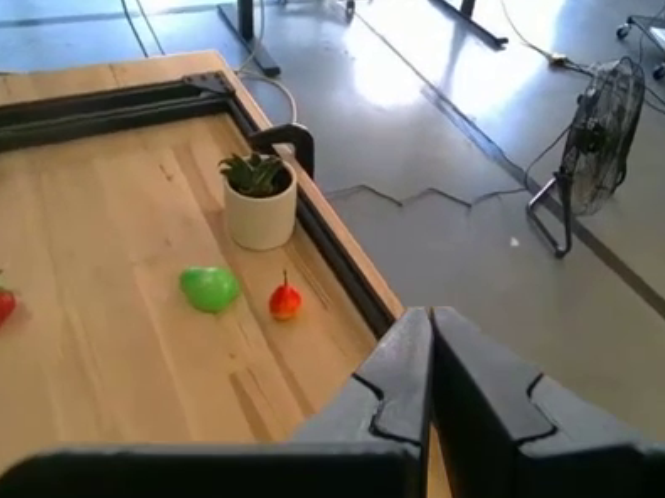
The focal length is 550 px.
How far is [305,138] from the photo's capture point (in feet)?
2.34

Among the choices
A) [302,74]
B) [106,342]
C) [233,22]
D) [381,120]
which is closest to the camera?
[106,342]

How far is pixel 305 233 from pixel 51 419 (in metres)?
0.30

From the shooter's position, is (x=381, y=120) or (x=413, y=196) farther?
(x=381, y=120)

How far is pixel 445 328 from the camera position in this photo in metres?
0.09

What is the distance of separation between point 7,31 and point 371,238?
2.08m

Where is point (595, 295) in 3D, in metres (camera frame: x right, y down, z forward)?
(0.889, 0.157, 1.766)

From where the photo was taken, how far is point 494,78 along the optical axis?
279.5cm

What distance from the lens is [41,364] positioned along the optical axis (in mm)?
492

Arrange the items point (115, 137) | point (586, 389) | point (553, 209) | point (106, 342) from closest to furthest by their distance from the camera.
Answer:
point (106, 342) → point (115, 137) → point (586, 389) → point (553, 209)

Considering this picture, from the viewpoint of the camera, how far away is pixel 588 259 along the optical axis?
6.169 ft

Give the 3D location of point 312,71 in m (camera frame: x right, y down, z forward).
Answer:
(-0.093, -0.874, 2.672)

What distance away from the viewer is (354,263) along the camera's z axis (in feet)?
1.91

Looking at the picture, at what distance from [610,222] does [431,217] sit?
0.72 metres

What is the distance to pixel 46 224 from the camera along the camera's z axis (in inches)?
23.96

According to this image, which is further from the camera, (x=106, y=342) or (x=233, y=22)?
(x=233, y=22)

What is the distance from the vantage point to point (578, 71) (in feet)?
9.62

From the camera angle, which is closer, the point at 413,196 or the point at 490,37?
the point at 413,196

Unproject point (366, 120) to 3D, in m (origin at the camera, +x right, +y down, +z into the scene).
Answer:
(0.155, -0.574, 2.407)

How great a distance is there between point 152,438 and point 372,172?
1779 mm

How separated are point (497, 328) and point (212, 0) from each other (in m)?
2.52

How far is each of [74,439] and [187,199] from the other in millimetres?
294

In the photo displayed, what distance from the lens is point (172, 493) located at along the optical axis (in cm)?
3.5
